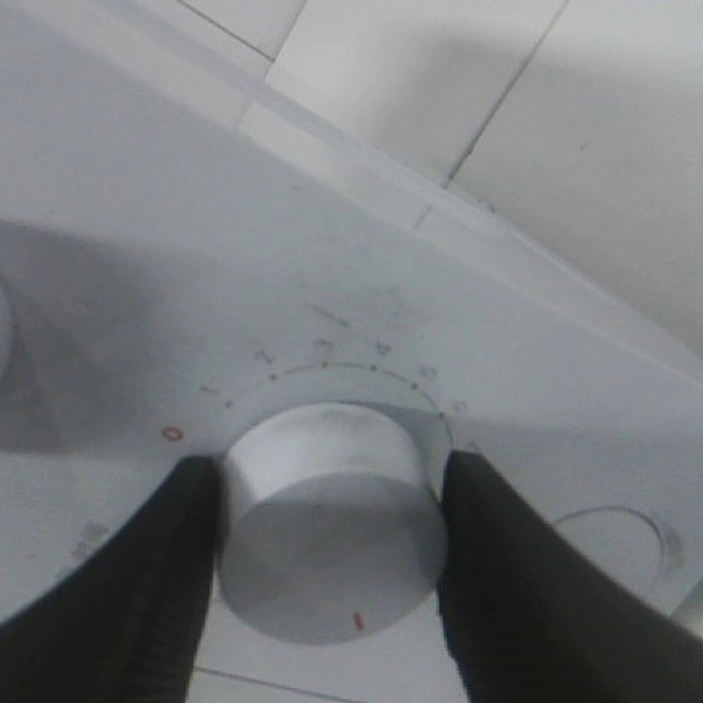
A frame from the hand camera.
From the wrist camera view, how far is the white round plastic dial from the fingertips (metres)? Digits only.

0.013

